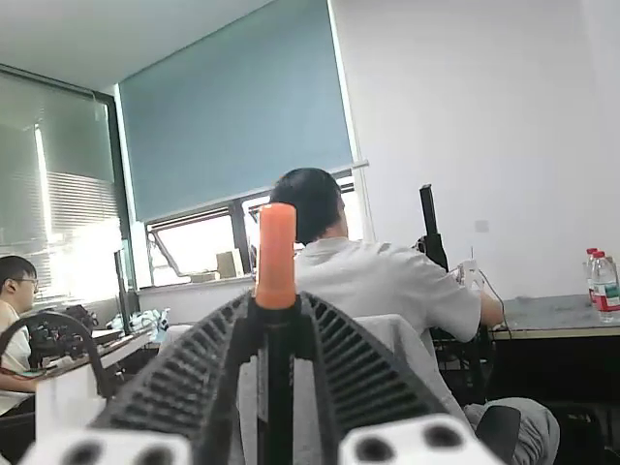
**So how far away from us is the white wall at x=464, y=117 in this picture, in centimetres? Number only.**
184.5

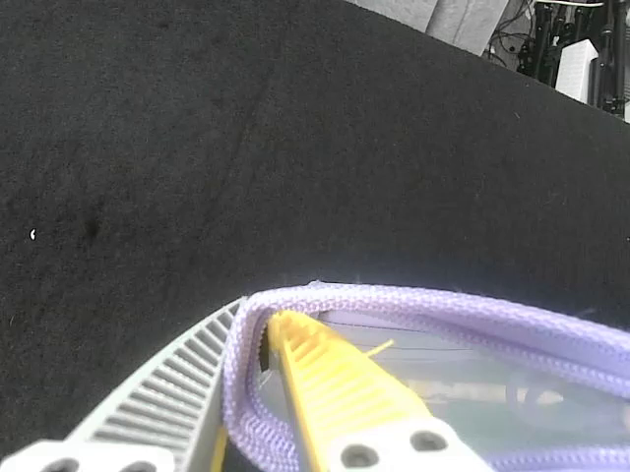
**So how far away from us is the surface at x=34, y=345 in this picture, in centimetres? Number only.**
27.9

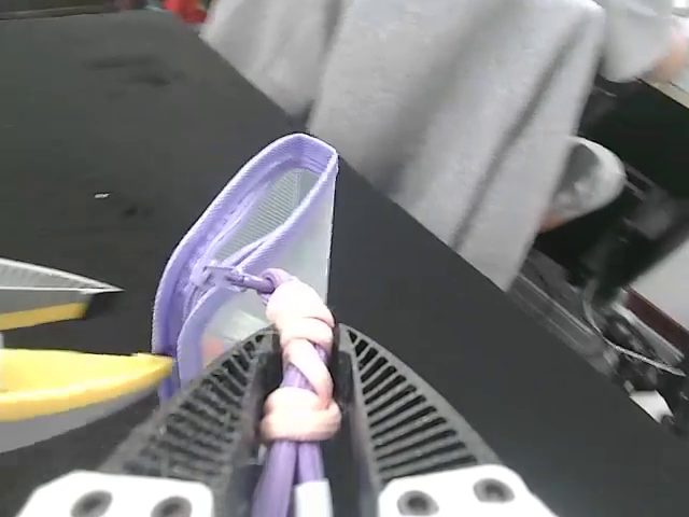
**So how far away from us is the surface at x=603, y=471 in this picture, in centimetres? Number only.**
39.4

